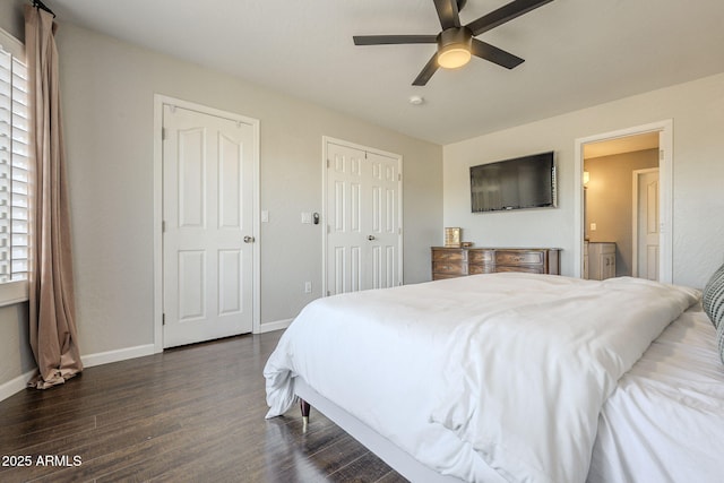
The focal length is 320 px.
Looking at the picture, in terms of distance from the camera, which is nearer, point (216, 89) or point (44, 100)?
point (44, 100)

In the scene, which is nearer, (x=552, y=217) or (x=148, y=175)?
(x=148, y=175)

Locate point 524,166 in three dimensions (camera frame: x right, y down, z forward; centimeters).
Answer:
(215, -99, 420)

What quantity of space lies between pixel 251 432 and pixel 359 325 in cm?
84

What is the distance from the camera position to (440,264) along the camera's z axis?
4.80 metres

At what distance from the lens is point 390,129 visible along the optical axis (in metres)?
4.48

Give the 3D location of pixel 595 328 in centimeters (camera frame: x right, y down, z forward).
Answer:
(70, 26, 95)

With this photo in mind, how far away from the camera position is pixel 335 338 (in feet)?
4.36

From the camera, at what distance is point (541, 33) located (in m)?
2.37

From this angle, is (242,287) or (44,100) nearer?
(44,100)

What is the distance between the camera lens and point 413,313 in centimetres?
123

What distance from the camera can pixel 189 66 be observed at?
2836 mm

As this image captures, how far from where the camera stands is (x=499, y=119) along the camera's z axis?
161 inches

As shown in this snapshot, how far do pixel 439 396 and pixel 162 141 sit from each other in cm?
290

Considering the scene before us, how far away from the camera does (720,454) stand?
0.60 m

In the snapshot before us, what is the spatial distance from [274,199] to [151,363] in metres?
1.79

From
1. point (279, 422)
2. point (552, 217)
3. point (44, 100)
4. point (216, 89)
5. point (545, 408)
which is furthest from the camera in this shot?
point (552, 217)

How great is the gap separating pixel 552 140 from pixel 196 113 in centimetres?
410

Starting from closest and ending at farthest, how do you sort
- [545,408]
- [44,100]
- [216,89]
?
[545,408] < [44,100] < [216,89]

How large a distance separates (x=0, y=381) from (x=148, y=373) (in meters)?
0.72

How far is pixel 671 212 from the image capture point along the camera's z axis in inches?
127

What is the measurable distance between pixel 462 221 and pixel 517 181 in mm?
1023

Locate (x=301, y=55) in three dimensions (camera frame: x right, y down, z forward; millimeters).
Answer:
(-512, -1571, 2689)
